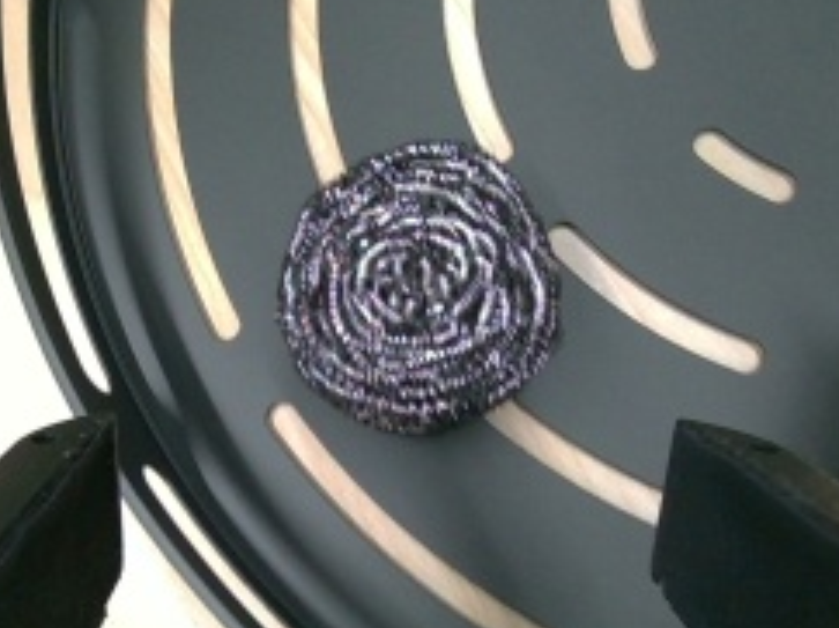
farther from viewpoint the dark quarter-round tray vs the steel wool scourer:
the dark quarter-round tray
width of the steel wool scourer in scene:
5.5 cm
